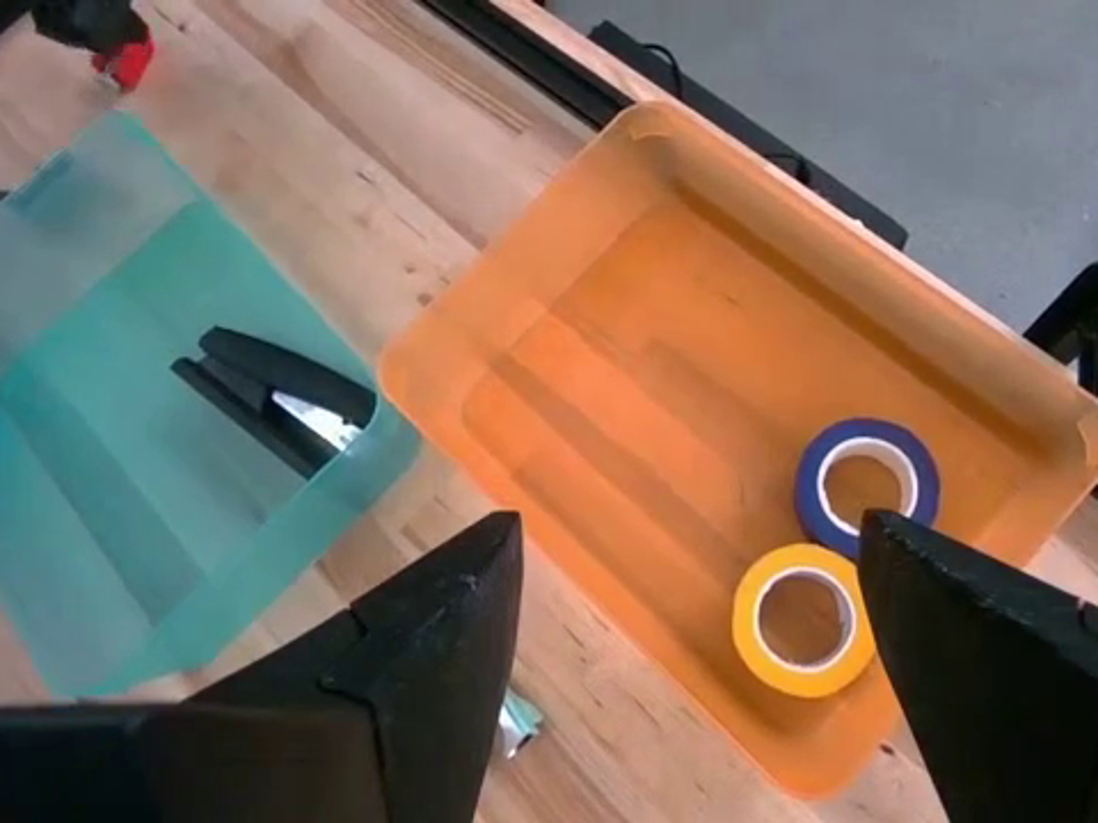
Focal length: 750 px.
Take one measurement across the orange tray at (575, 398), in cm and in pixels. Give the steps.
Real size ≈ 21.1 cm
Edge pixels: (588, 597), (905, 255)
Apparent size = √((905 - 588)² + (597 - 255)²) = 466 px
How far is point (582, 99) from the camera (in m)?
0.427
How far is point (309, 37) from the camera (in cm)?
48.2
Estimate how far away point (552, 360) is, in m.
0.388
